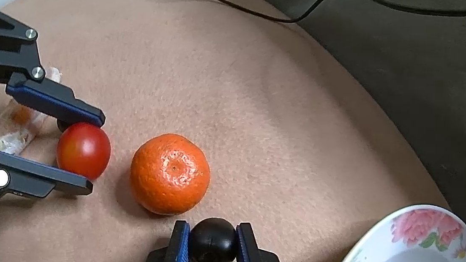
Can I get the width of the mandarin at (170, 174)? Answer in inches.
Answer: approx. 1.6 in
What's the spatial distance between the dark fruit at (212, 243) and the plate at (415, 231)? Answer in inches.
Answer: approx. 4.9 in
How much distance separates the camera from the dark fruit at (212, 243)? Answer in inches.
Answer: approx. 4.4 in
